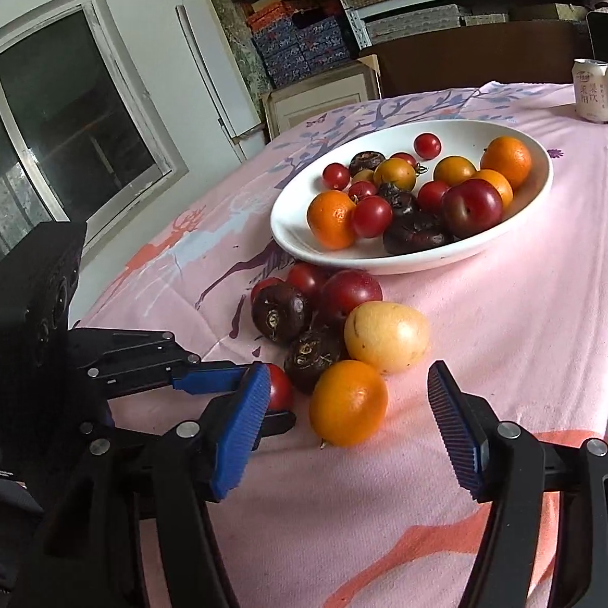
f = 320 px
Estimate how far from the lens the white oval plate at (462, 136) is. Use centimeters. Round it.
about 32 cm

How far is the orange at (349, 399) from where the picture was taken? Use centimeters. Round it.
about 13 cm

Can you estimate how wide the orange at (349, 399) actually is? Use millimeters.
about 34 mm

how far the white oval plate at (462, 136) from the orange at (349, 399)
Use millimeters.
about 316 mm

